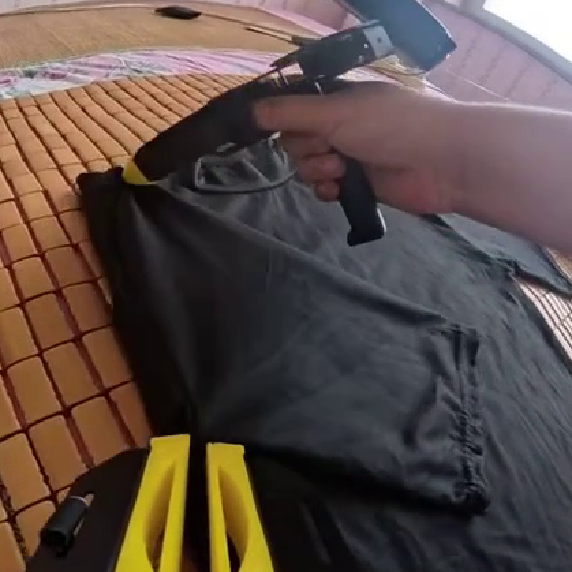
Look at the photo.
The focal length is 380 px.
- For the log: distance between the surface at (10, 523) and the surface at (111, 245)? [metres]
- roughly 0.199 metres
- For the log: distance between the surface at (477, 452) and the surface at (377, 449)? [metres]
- roughly 0.094 metres
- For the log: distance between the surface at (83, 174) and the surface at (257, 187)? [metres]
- roughly 0.159 metres
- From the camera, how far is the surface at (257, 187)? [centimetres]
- roughly 38.3 centimetres
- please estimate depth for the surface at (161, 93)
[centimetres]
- roughly 53.4 centimetres
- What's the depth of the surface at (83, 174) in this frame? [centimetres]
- roughly 32.1 centimetres
